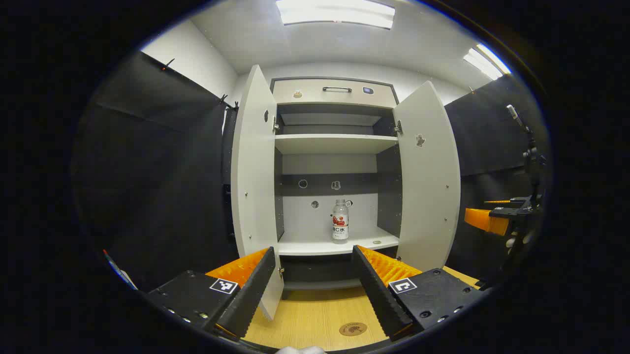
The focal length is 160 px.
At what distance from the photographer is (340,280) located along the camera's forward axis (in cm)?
55.7

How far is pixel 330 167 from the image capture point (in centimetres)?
77.2

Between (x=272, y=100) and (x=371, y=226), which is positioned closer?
(x=272, y=100)

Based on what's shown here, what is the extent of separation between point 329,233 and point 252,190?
0.557 meters

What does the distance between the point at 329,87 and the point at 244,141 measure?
0.430 metres

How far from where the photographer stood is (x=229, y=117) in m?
1.084

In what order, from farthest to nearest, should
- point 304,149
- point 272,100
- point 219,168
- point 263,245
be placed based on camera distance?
point 219,168
point 304,149
point 272,100
point 263,245

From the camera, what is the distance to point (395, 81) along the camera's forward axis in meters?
1.553

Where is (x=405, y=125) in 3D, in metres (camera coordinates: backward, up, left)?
(-0.452, 0.211, -0.318)

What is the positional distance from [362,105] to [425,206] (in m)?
0.455

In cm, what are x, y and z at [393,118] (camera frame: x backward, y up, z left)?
(-51.8, 26.9, -31.3)

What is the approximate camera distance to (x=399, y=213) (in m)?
0.542

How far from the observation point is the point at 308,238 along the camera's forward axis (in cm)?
65.7

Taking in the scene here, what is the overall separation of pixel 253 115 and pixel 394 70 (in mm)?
2507

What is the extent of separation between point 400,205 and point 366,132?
44.7 centimetres

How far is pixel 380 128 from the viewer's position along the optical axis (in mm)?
656

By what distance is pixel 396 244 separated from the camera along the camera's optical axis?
502 millimetres

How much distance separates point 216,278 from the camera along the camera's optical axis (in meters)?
0.072

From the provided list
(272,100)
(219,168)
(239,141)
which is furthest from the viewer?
(219,168)

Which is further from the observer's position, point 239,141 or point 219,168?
point 219,168

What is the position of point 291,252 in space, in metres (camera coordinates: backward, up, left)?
(-0.502, -0.307, 0.086)

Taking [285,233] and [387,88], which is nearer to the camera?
[387,88]

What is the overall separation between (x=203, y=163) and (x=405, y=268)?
3.781 feet
